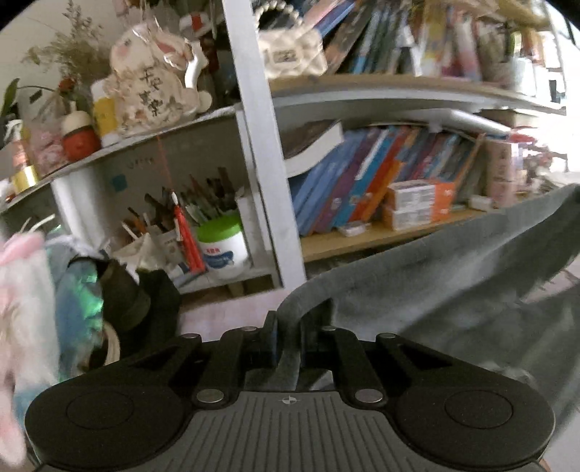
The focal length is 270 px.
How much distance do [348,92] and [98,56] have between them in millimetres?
524

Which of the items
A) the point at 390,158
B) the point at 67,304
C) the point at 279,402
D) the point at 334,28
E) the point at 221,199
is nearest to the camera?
the point at 279,402

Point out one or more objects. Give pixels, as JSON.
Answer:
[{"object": "grey sweatshirt", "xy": [453, 291]}]

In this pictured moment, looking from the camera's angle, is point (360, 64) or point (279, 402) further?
point (360, 64)

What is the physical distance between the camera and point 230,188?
1.885 feet

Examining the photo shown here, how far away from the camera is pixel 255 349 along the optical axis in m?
0.090

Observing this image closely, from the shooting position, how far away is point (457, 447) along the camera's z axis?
0.119 feet

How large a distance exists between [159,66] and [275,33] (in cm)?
17.6

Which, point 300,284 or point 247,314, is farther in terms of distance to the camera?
point 300,284

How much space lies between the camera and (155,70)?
0.280 m

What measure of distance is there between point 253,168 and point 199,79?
0.598 ft

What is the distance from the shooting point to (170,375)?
65mm

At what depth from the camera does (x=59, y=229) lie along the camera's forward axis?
29.9 centimetres

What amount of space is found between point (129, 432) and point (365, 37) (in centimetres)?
59.1

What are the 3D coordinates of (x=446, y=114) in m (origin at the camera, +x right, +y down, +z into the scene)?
(0.270, -0.235, 0.368)

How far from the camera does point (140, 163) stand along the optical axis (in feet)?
1.981

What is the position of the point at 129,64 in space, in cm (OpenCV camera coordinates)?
(-23.3, -26.9, 27.0)

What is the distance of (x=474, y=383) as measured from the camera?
0.055 metres
